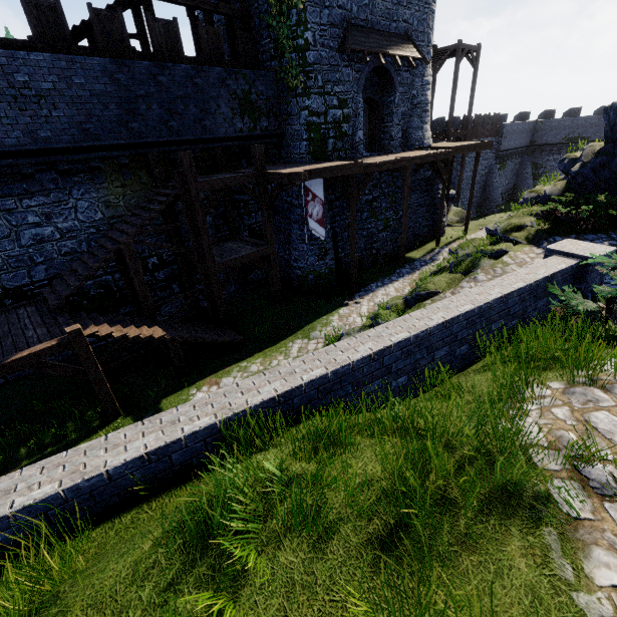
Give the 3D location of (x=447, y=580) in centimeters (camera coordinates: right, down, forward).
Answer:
(95, 185, 219)

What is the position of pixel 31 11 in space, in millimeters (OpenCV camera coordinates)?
(-8698, -9339, 10094)

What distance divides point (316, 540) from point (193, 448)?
1.79 meters

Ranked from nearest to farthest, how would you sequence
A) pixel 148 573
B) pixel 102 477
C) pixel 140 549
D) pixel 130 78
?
pixel 148 573 → pixel 140 549 → pixel 102 477 → pixel 130 78

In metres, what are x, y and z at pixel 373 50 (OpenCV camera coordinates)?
(3.11, -12.24, 15.12)

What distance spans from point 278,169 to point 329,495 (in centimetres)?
1314

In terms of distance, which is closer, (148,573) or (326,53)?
(148,573)

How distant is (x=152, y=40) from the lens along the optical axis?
40.9 ft

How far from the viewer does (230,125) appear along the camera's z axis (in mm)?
14567

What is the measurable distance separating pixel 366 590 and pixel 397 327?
343 cm

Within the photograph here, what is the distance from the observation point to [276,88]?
15608 mm

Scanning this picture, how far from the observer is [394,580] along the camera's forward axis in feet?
7.42

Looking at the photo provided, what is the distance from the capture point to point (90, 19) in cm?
1112

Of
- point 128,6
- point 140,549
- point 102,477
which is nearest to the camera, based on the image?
point 140,549

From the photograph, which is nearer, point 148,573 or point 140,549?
point 148,573

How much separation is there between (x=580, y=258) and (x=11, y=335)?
1418 centimetres

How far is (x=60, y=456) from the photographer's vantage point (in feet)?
11.1

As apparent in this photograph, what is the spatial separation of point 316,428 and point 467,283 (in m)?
10.4

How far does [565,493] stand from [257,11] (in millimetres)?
20291

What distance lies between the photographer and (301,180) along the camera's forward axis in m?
11.4

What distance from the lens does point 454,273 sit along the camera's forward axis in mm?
13078

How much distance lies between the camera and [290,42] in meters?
14.1
